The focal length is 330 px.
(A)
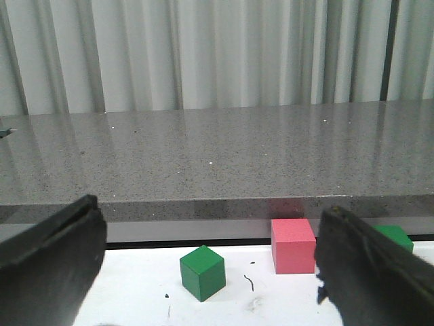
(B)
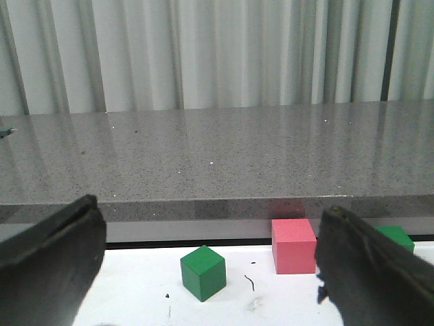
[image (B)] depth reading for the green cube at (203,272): 463 millimeters
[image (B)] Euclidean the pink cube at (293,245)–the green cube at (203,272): 142 millimeters
